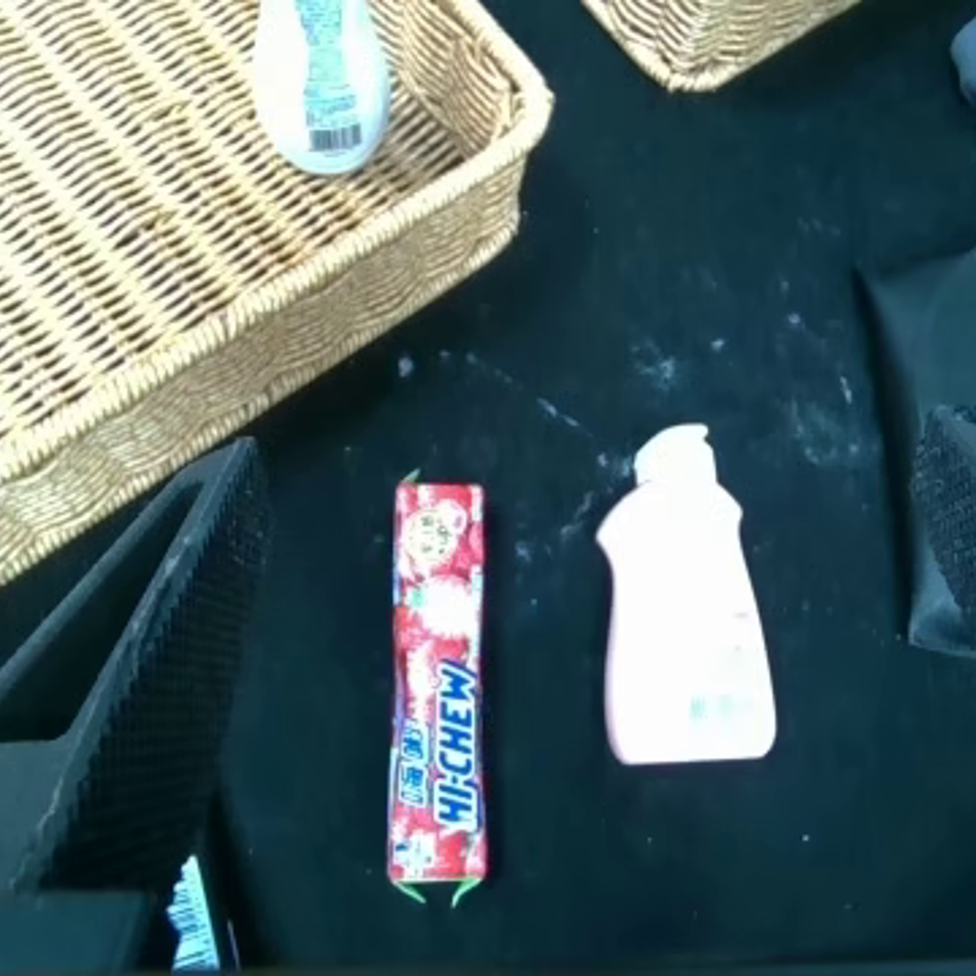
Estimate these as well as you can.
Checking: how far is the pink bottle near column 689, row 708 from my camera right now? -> 0.275 m
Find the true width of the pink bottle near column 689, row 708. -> 0.046 m
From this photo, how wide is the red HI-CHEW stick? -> 0.026 m
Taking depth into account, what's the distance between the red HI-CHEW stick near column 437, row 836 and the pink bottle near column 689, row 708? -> 0.087 m
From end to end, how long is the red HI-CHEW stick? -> 0.125 m
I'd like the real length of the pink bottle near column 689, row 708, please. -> 0.115 m
